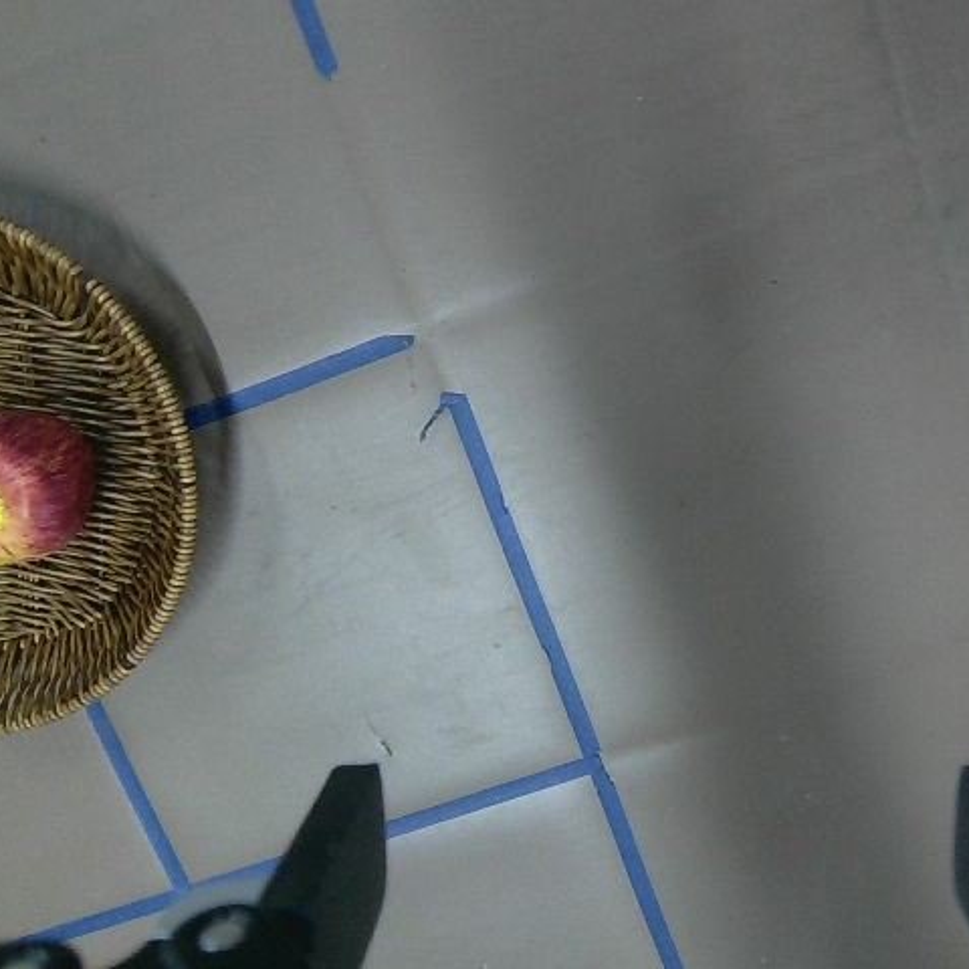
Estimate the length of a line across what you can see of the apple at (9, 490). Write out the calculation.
True span ≈ 6.7 cm
Endpoints: (9, 410), (9, 564)
Span in pixels = 564 - 410 = 154 px
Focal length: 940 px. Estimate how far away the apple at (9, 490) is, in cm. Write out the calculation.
Distance from the camera = focal length · true span / span in pixels = 940 · 6.7 / 154 = 40.9 cm
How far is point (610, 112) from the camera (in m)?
0.416
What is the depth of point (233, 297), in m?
0.437
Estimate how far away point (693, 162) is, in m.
0.421
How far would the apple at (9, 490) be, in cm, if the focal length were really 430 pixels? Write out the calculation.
Distance from the camera = focal length · true span / span in pixels = 430 · 6.7 / 154 = 18.7 cm
